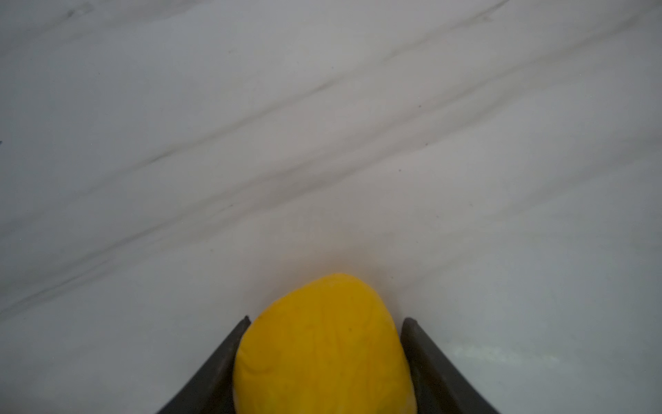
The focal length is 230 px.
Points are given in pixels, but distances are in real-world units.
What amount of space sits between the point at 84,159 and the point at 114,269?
56mm

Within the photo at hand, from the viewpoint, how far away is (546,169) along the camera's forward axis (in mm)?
97

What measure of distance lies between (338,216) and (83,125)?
14.1 centimetres

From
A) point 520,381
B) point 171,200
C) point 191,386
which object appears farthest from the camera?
point 171,200

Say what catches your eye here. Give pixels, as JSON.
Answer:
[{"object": "yellow lemon", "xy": [322, 354]}]

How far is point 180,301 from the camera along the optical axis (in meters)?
0.10

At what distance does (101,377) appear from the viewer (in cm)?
10.5

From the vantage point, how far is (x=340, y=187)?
0.10m

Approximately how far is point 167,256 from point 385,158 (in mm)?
109

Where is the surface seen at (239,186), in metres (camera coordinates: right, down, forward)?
(-0.042, -0.006, 0.109)

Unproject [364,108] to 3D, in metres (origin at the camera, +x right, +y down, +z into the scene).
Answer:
(0.017, -0.040, 0.108)

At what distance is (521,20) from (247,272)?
165 mm

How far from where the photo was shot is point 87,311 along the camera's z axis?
109mm

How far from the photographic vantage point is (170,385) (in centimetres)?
10.2

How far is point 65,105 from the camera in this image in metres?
0.12

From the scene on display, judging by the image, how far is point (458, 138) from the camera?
0.334ft

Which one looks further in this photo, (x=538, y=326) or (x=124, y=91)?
(x=124, y=91)

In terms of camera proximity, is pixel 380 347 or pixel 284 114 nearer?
pixel 380 347
